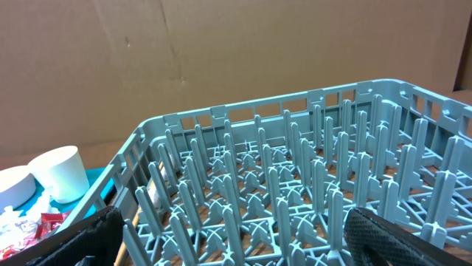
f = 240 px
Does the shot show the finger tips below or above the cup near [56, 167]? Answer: below
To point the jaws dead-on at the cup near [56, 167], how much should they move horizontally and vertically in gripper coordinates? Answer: 28.9cm to the left; 14.0cm down
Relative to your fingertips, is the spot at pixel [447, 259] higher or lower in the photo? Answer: lower
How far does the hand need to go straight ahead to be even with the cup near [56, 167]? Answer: ~25.2cm
